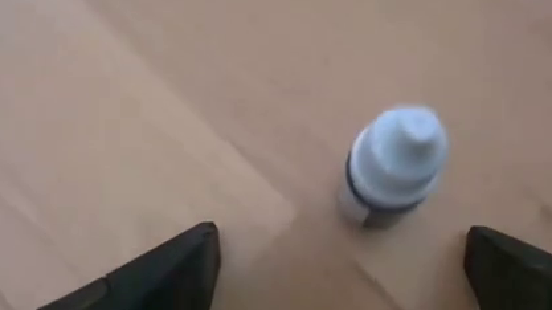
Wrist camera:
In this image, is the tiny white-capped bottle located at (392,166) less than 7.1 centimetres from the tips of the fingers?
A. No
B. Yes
B
